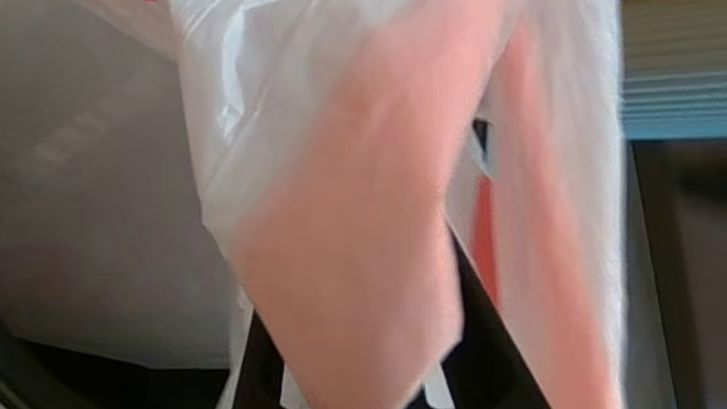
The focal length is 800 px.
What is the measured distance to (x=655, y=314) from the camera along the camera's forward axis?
45.02 inches

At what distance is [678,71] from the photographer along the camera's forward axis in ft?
2.006

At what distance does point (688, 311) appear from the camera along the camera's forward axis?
3.716 ft

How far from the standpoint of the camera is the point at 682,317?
114.0 cm

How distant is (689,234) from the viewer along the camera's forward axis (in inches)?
43.09

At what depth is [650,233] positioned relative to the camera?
1.131 m
